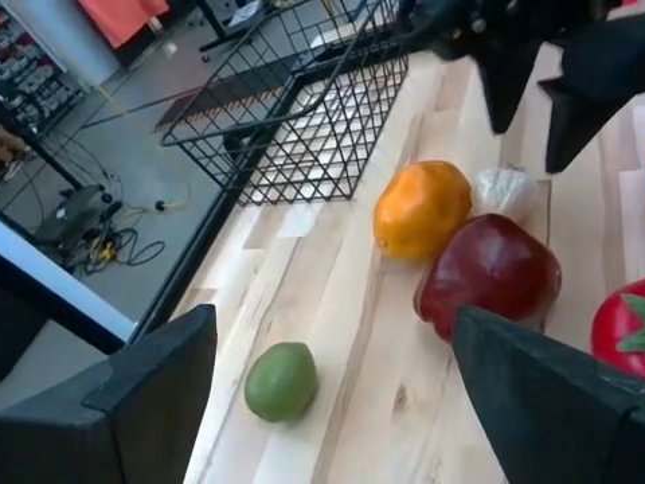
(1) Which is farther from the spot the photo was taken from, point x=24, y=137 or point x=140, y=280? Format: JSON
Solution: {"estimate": "point x=24, y=137"}
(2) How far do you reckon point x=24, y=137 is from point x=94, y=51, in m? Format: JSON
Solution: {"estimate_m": 3.44}
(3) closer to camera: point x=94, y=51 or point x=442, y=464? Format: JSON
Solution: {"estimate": "point x=442, y=464"}
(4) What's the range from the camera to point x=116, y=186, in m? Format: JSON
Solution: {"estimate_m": 3.19}
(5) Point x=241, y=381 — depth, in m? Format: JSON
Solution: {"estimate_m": 0.37}
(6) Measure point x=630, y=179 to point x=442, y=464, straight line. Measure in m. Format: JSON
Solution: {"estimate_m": 0.24}
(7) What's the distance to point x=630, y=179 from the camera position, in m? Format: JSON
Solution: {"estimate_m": 0.33}
